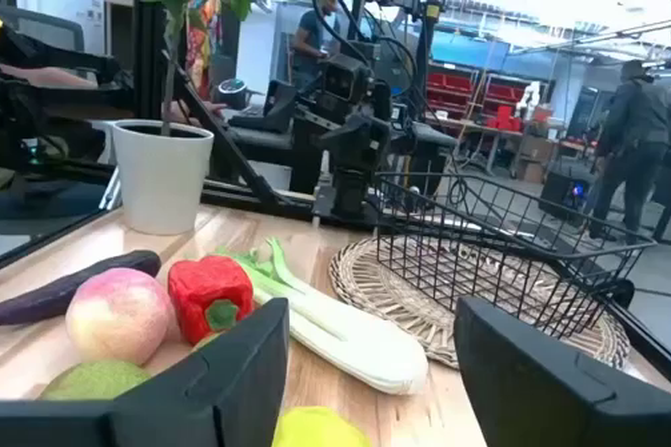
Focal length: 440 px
- how far ahead along the gripper direction is the yellow-green fruit at column 100, row 379
- 10.3cm
- Please state the horizontal and vertical adjustment that aligns the gripper's axis with the yellow-green fruit at column 100, row 379.
- left 14.2cm / down 10.2cm
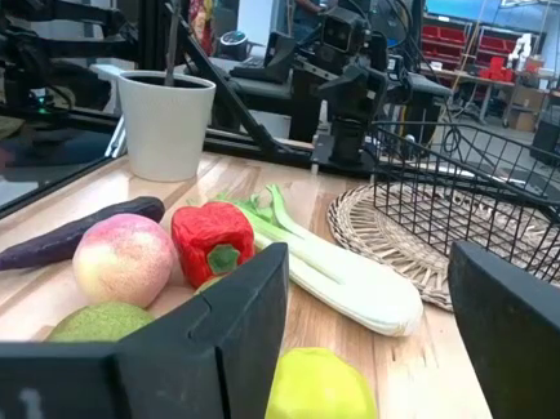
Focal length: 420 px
- how far ahead along the gripper direction is the yellow-green fruit at column 320, row 391
- 7.3cm
- Please state the horizontal and vertical adjustment that aligns the gripper's axis with the yellow-green fruit at column 320, row 391.
- left 1.7cm / down 12.2cm
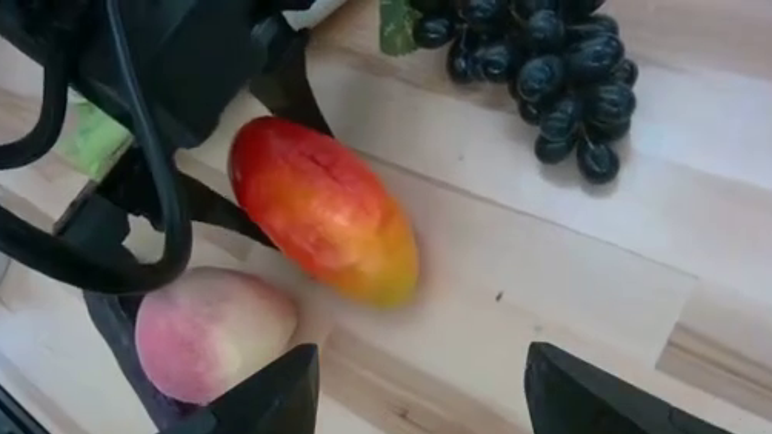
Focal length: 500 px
- how far ahead along the gripper direction is the dark round fruit at column 595, row 54
- 12.6cm
- Please state the horizontal and vertical adjustment that aligns the gripper's axis with the dark round fruit at column 595, row 54.
- right 7.7cm / up 7.0cm
